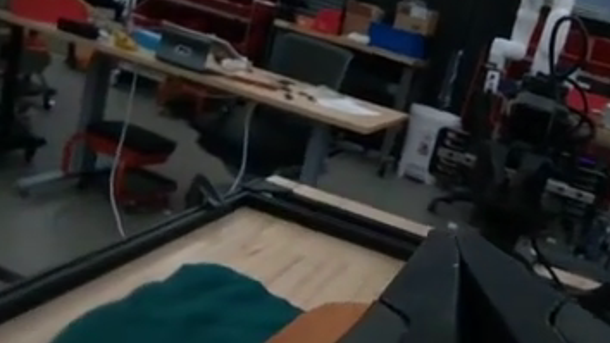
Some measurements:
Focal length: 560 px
What's the camera's distance to the spot at pixel x=174, y=7?
Answer:
486 centimetres
Which one is more distant from the lens: the spot at pixel x=555, y=0 or the spot at pixel x=486, y=340?
Answer:
the spot at pixel x=555, y=0
The spot at pixel x=288, y=107 is less than 300 centimetres from camera, true?
Answer:
yes
